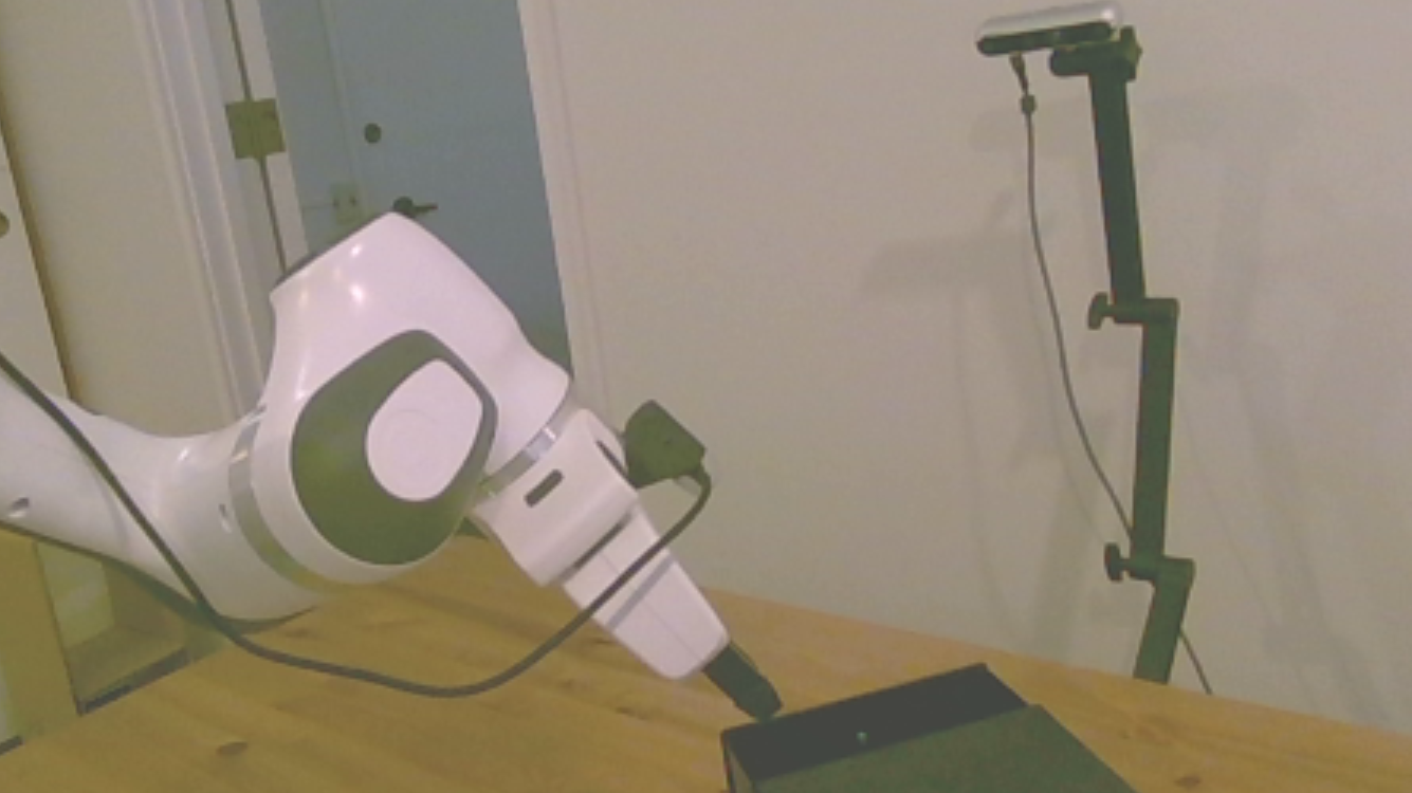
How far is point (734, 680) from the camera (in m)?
0.668
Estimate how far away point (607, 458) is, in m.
0.584
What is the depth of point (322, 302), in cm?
55.1
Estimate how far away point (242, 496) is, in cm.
52.5
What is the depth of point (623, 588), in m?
0.568
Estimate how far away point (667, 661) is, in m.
0.576
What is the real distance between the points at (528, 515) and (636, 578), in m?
0.060
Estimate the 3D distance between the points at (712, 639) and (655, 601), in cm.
3.4
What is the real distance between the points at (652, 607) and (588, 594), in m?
0.030
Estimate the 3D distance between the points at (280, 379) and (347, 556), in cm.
8.7
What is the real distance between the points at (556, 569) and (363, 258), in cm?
16.5
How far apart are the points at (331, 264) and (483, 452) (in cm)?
10.8
